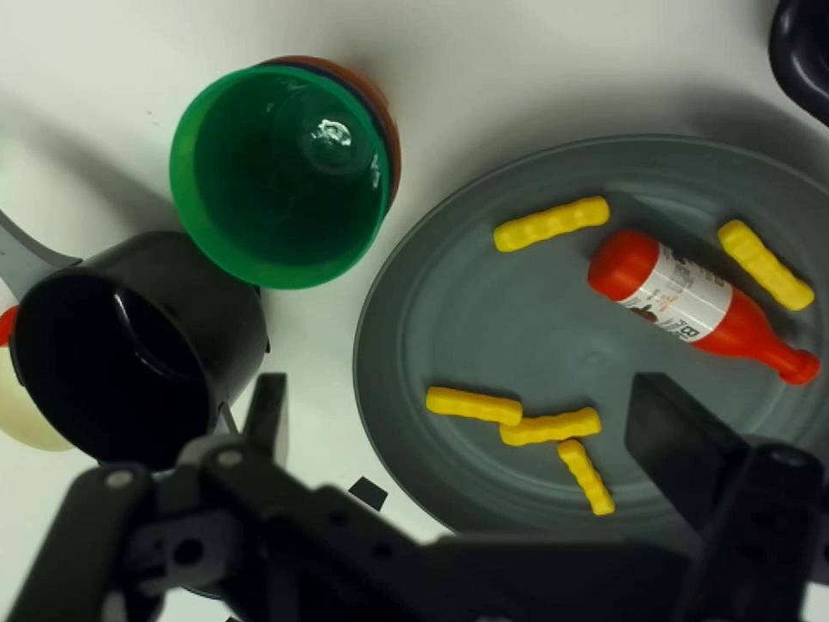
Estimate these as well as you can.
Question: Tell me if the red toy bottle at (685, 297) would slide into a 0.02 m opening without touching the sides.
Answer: No.

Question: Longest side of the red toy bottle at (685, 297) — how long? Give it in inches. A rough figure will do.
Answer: Maybe 4 in.

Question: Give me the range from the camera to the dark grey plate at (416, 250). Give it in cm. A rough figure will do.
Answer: Approximately 31 cm.

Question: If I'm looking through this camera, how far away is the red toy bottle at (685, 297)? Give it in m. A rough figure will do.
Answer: Approximately 0.28 m.

